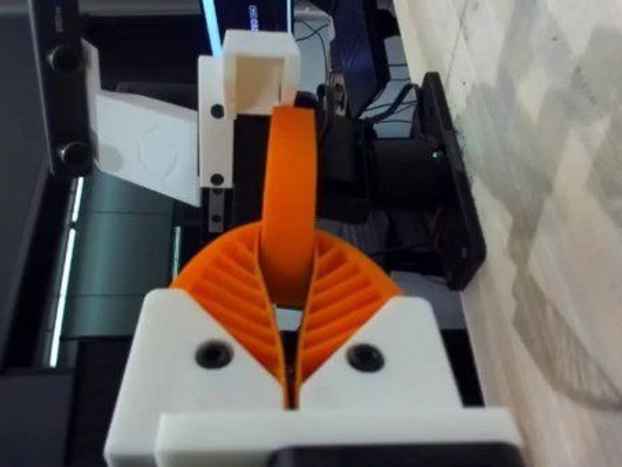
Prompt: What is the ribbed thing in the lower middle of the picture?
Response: It is the pair of orange fingers of a gripper.

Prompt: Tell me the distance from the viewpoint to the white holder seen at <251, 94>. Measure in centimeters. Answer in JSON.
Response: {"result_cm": 22.2}

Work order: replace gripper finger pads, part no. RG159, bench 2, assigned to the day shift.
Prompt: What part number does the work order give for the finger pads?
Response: The part number given is RG159.

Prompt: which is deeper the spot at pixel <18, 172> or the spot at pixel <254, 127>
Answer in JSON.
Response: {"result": "spot at pixel <18, 172>"}

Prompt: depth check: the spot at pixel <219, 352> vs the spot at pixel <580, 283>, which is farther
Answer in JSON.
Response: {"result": "spot at pixel <580, 283>"}

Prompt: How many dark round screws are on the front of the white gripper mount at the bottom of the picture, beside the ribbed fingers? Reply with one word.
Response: Two

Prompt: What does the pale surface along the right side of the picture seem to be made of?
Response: Light-coloured wood

